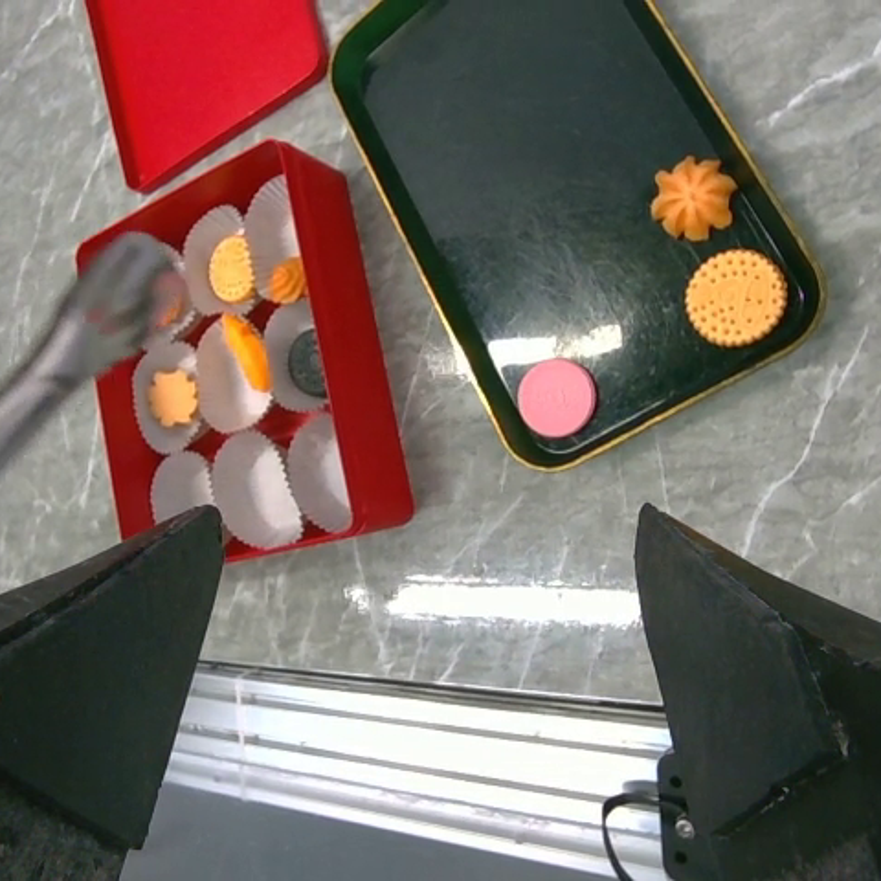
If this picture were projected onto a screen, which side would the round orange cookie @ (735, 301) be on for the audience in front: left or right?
right
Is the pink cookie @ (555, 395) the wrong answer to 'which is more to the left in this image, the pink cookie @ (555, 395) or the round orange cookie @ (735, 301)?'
no
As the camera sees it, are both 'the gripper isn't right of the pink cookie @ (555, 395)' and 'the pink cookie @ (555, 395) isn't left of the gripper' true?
yes
